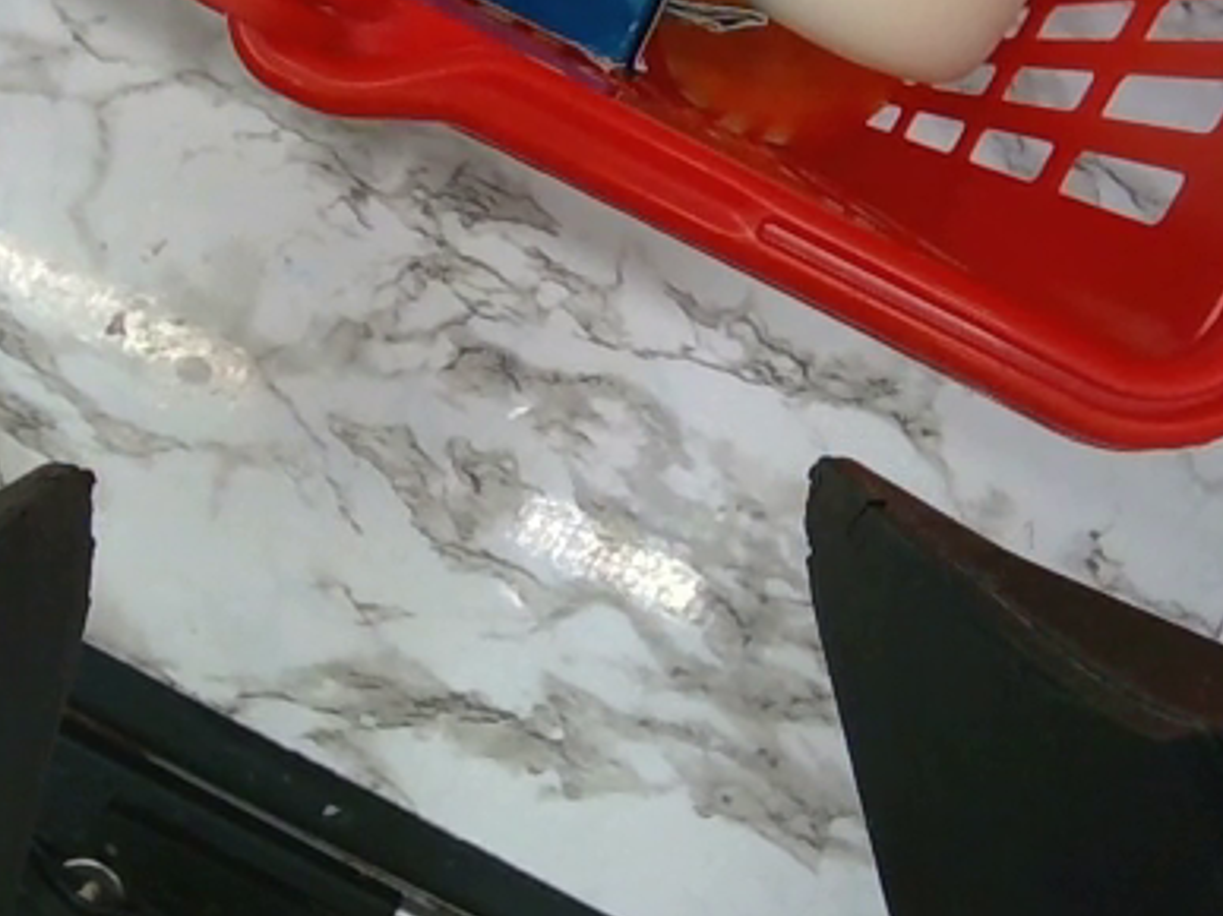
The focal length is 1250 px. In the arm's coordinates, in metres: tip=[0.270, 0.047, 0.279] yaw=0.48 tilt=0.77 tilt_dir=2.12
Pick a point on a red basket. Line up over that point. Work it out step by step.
Red basket: at (1129, 229)
Spot straight below the gripper: (533, 292)
Gap right in the picture: about 0.106 m
Gap up in the picture: about 0.027 m
Picture right, in the arm's axes = (cos(yaw), sin(yaw)) = (cos(0.48), sin(0.48)) = (0.887, 0.462)
Picture up, in the arm's axes = (-sin(yaw), cos(yaw)) = (-0.462, 0.887)
Move = gap right * picture right + gap up * picture up = 0.106 * (0.887, 0.462) + 0.027 * (-0.462, 0.887) = (0.082, 0.073) m
Target = tip + move = (0.270, 0.047) + (0.082, 0.073) = (0.352, 0.120) m
Distance to move = sqrt(0.082^2 + 0.073^2) = 0.110 m
Lined up before moving (within 0.02 m)? 0.110 >= 0.02, so no
